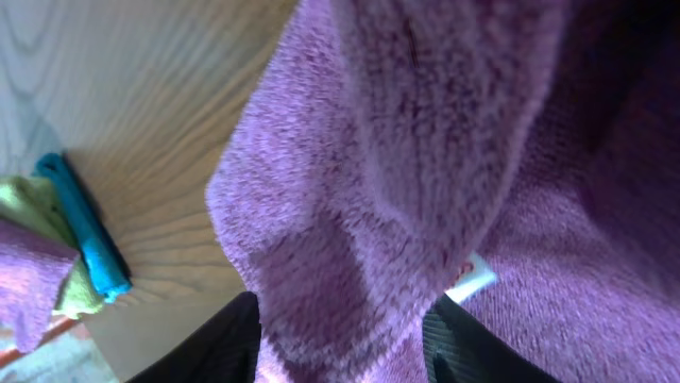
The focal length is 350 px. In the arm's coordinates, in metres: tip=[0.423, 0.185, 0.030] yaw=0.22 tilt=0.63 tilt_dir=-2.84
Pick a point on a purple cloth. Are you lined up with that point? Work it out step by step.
Purple cloth: pixel (459, 126)
Spot straight below the gripper: (341, 311)
Offset right in the picture ≈ 0.016 m
Offset up in the picture ≈ 0.050 m
Picture right, in the arm's axes = (cos(yaw), sin(yaw)) = (cos(0.22), sin(0.22)) = (0.976, 0.218)
Picture up, in the arm's axes = (-sin(yaw), cos(yaw)) = (-0.218, 0.976)
Move = offset right * picture right + offset up * picture up = 0.016 * (0.976, 0.218) + 0.050 * (-0.218, 0.976) = (0.005, 0.052) m
Target = tip + move = (0.423, 0.185) + (0.005, 0.052) = (0.428, 0.237) m
Length of the move = sqrt(0.005^2 + 0.052^2) = 0.052 m
Lined up (within 0.02 m)? 0.052 >= 0.02, so no
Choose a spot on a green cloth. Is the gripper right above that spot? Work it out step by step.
Green cloth: pixel (29, 201)
Spot straight below the gripper: (341, 311)
Offset right in the picture ≈ -0.334 m
Offset up in the picture ≈ -0.074 m, ignoring height (the point only appears above the landing spot because of the viewpoint)
Picture right, in the arm's axes = (cos(yaw), sin(yaw)) = (cos(0.22), sin(0.22)) = (0.976, 0.218)
Picture up, in the arm's axes = (-sin(yaw), cos(yaw)) = (-0.218, 0.976)
Move = offset right * picture right + offset up * picture up = -0.334 * (0.976, 0.218) + (-0.074) * (-0.218, 0.976) = (-0.310, -0.145) m
Target = tip + move = (0.423, 0.185) + (-0.310, -0.145) = (0.113, 0.040) m
Length of the move = sqrt((-0.310)^2 + (-0.145)^2) = 0.342 m
Lined up (within 0.02 m)? 0.342 >= 0.02, so no
